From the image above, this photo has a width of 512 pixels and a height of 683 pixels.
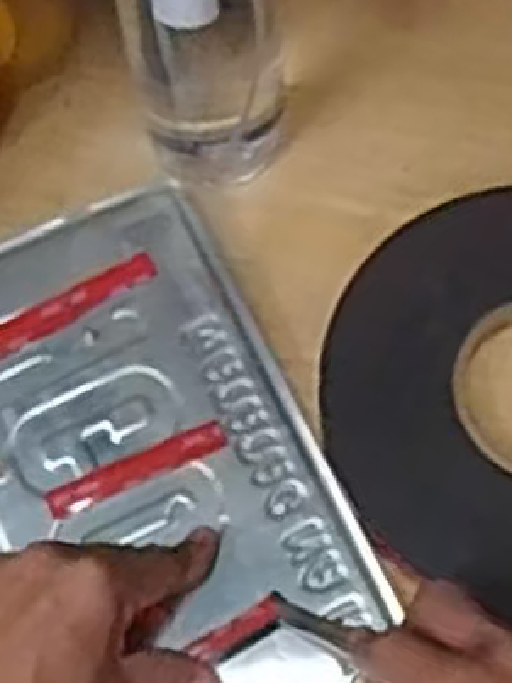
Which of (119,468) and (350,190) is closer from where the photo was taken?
(119,468)

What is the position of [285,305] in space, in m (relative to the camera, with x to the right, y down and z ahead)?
(0.013, -0.016, 0.580)

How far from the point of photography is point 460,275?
1.873 ft

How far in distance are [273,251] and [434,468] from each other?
122mm

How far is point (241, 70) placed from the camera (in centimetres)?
56.0

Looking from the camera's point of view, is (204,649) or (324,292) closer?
(204,649)

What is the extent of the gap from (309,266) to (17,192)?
0.151 metres

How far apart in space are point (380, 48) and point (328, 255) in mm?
121

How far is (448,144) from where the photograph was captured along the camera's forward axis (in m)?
0.622

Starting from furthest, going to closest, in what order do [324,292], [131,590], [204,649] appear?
[324,292] → [204,649] → [131,590]

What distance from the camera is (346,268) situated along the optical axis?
589 millimetres

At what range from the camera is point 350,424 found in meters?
0.554

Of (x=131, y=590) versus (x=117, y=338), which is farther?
(x=117, y=338)

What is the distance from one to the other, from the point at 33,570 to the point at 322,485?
13.1 cm

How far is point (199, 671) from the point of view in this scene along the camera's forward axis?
52.4cm

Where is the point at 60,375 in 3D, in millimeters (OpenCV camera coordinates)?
(-83, 14, 564)

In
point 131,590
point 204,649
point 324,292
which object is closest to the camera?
point 131,590

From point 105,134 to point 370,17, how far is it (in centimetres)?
14.4

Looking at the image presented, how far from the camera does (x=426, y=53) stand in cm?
64.2

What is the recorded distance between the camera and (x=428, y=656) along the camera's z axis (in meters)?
0.447

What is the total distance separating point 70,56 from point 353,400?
230mm

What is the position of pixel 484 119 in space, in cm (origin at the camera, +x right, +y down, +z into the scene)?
(10.9, -10.7, 62.6)
